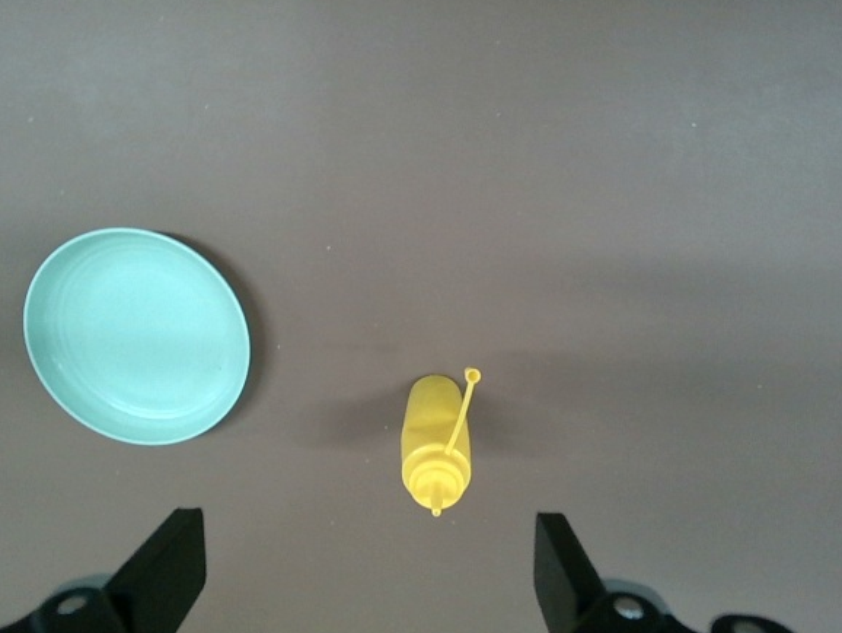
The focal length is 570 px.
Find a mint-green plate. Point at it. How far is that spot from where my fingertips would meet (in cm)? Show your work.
Where the fingertips would meet: at (374, 524), depth: about 16.4 cm
Mint-green plate: at (137, 334), depth: about 50.7 cm
Ahead = object depth - fingertip depth = 50.7 - 16.4 = 34.3 cm
Right of the fingertips: about -23.6 cm
Down from the fingertips: about -4.5 cm
Straight-line distance = sqrt(ahead^2 + right^2 + down^2) = sqrt(34.3^2 + (-23.6)^2 + (-4.5)^2) = 41.9 cm
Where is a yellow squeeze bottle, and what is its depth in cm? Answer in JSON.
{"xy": [434, 432], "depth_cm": 41.0}
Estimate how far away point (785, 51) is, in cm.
43.6
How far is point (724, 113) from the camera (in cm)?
44.9
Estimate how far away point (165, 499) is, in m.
0.561
